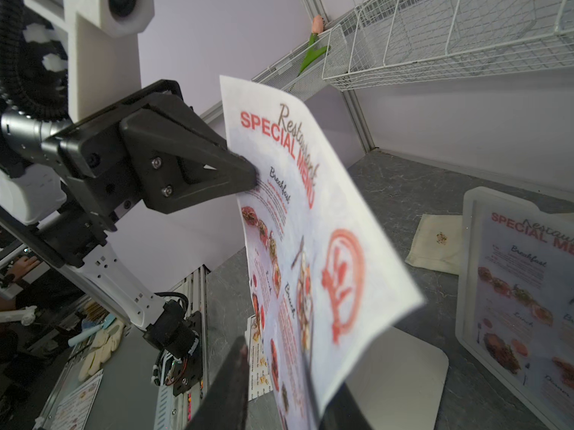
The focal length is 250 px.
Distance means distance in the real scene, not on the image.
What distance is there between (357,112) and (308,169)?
85.6 cm

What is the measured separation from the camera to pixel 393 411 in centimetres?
34.5

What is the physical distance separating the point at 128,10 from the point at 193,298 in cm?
78.0

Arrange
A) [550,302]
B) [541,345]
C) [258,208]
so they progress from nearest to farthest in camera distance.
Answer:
[258,208], [550,302], [541,345]

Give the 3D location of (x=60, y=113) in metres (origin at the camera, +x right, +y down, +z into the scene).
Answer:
(-0.133, -0.055, 0.141)

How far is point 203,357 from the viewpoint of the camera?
585mm

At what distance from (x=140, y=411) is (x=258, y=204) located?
67.2cm

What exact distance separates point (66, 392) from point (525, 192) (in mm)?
1264

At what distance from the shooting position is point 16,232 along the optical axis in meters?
0.335

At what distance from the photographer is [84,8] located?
10.5 cm

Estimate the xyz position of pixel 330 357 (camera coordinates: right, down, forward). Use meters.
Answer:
(0.011, 0.034, 0.067)

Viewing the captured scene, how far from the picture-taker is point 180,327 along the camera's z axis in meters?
0.585

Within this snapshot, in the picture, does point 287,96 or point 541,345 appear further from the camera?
point 541,345

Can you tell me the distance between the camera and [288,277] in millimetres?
113

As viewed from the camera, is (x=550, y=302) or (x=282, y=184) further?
(x=550, y=302)

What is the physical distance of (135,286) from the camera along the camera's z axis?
516mm

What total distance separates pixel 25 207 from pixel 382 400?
46.3 cm

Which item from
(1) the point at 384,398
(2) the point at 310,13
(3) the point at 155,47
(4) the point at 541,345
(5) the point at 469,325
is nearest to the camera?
(4) the point at 541,345

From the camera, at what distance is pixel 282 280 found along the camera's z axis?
12.3 cm

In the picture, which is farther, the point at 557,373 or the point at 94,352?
the point at 94,352

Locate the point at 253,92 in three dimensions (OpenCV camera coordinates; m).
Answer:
(-0.014, -0.047, 0.102)

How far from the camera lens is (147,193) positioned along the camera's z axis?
0.493 ft
